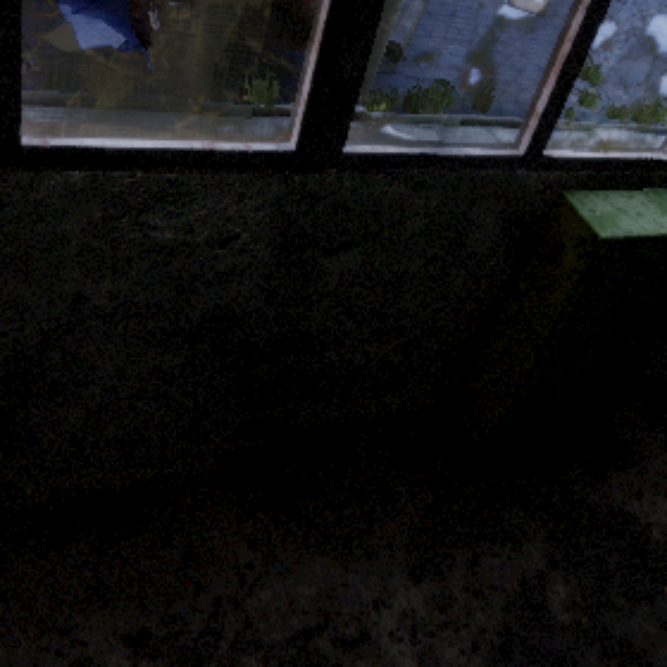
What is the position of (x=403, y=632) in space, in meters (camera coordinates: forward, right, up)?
(5.13, 0.51, -1.86)

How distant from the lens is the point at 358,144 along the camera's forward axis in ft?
13.1

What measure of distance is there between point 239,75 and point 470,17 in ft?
19.9

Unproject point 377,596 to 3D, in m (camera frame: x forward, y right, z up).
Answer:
(5.27, 0.35, -1.67)

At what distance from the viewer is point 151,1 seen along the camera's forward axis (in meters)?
9.17

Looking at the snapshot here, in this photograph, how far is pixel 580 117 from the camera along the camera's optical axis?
11780mm

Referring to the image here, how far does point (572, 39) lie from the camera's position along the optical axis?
3.81 meters

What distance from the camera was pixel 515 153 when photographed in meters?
4.33

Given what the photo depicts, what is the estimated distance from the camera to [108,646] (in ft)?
15.8

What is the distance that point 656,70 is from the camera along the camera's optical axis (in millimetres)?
14530

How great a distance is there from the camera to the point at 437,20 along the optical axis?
13.3m

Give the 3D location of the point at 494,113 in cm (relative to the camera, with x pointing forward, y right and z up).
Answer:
(1110, 248, 340)

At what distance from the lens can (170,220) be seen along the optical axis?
382 centimetres

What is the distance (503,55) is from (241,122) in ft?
19.8
